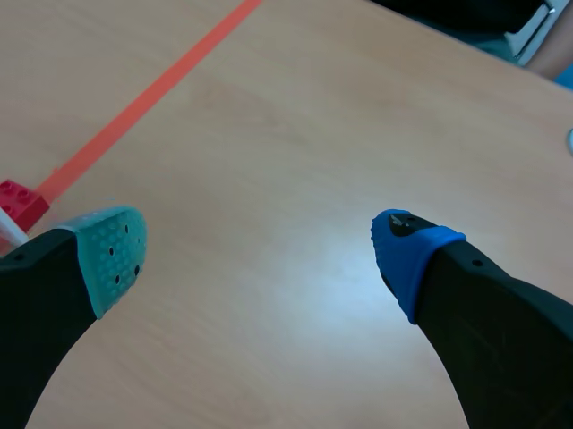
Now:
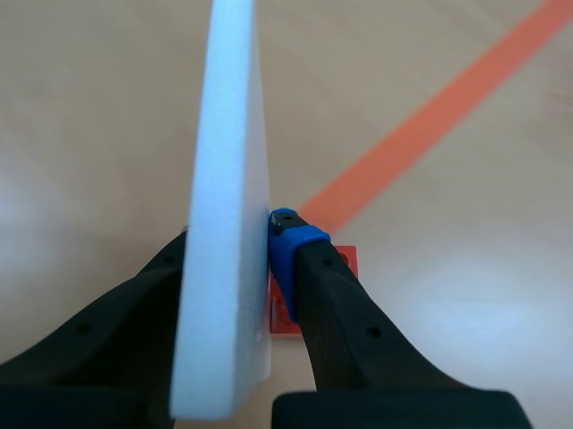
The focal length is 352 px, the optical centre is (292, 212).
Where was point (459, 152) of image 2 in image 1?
[150, 123]
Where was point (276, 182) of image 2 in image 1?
[43, 159]
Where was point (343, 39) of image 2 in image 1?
[79, 76]
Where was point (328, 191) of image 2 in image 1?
[75, 157]
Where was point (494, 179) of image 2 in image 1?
[169, 133]
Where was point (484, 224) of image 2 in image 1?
[163, 155]
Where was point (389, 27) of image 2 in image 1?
[108, 65]
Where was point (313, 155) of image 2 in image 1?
[65, 141]
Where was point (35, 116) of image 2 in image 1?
out of view
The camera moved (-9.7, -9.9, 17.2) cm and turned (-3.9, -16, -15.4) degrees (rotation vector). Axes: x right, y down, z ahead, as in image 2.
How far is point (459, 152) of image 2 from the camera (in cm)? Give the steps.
Same point in image 1: (150, 123)
Lens distortion: small
Corrected for the turn = (150, 123) rotated by (3.9, 16, 15.4) degrees = (282, 83)
Disparity in x = 282 - 459 = -177 px
Pixels from centre = 282 - 292 = -10 px
Depth = (focal length × move right - pixels from centre × move ahead) / disparity = (352 × (-9.7) - (-10) × 17.2) / (-177) = (-3414.4 - (-172)) / (-177) = -3242.4 / (-177) = 18.3 cm
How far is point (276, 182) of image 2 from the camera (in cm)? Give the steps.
Same point in image 1: (43, 159)
Lens distortion: small
Corrected for the turn = (43, 159) rotated by (3.9, 16, 15.4) degrees = (187, 98)
Disparity in x = 187 - 276 = -89 px
Pixels from centre = 187 - 292 = -105 px
Depth = (focal length × move right - pixels from centre × move ahead) / disparity = (352 × (-9.7) - (-105) × 17.2) / (-89) = (-3414.4 - (-1806)) / (-89) = -1608.4 / (-89) = 18.1 cm
